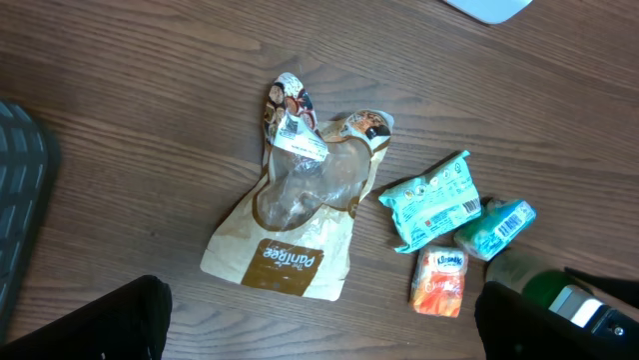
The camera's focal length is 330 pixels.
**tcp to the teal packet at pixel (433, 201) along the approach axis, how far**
approx. 9.3 inches

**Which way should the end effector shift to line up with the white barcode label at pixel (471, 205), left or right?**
right

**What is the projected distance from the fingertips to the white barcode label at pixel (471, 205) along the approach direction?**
approx. 9.6 inches

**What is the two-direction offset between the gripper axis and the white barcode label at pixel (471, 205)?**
6.7 inches to the right, 4.4 inches down

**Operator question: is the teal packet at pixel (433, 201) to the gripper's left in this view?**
nope

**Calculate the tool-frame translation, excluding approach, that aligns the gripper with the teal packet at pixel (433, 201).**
4.8 inches to the right, 4.0 inches down

